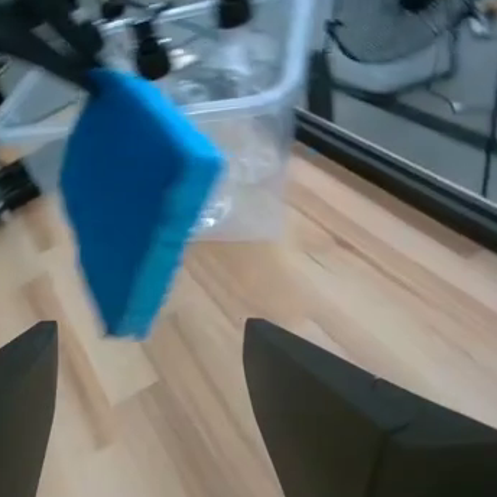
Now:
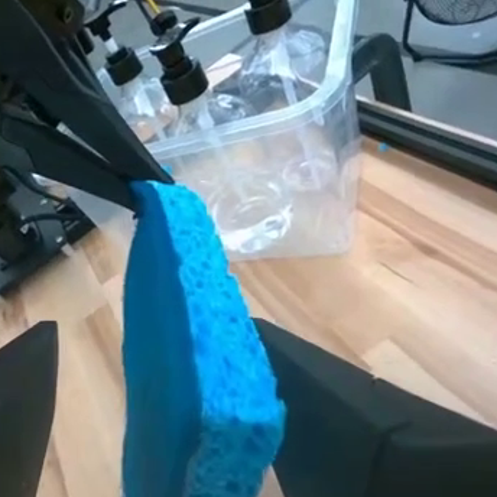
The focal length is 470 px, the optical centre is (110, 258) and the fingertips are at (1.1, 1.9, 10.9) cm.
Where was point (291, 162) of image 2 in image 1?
[235, 153]
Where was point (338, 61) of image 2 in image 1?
[293, 62]
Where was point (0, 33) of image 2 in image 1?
out of view
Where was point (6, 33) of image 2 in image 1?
out of view
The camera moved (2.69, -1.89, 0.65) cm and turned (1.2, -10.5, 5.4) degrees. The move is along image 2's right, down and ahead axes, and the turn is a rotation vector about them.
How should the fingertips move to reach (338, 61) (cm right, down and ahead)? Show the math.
Same point in image 1: (293, 62)
Lens distortion: small
Without the rotation = (293, 62) rotated by (-1.2, 10.5, -5.4) degrees = (377, 34)
Parallax in x = 377 - 338 = 39 px
Pixels from centre = 377 - 110 = 267 px
Depth = (focal length * move right - pixels from centre * move ahead) / parallax = (470 * 2.69 - 267 * 0.65) / 39 = (1264.3 - 173.55) / 39 = 1090.75 / 39 = 28.0 cm
Right of the camera ~ 13.7 cm
Down from the camera ~ -11.8 cm
Offset = (right, down, depth) - fingertips = (13.7, -11.8, 28.0) - (1.1, 1.9, 10.9) = (12.6, -13.7, 17.1) cm
Between the fingers? no
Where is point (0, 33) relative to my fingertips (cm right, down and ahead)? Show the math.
Same point in image 1: out of view, so can't triangulate
Depth by eye ~ 12.8 cm
Right of the camera = (x - centre x) * depth / focal length = (0 - 110) * 12.8 / 470 = -3.0 cm
Down from the camera = (y - centre y) * depth / focal length = (33 - 258) * 12.8 / 470 = -6.1 cm
Offset = (right, down, depth) - fingertips = (-3.0, -6.1, 12.8) - (1.1, 1.9, 10.9) = (-4.1, -8.0, 1.9) cm
Between the fingers? no
